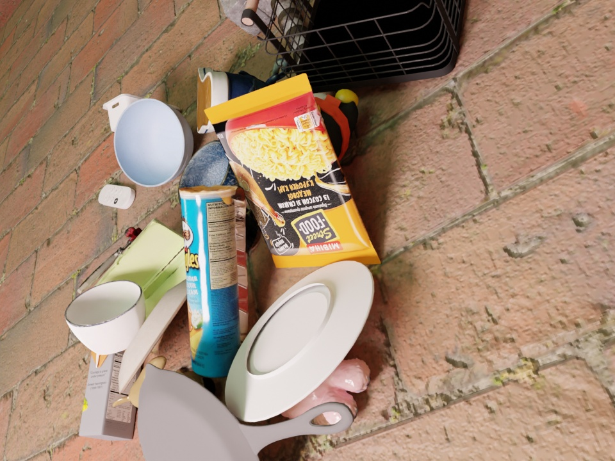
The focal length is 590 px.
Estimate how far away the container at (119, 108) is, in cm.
109.9
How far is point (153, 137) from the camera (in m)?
0.985
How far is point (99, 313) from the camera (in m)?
0.825
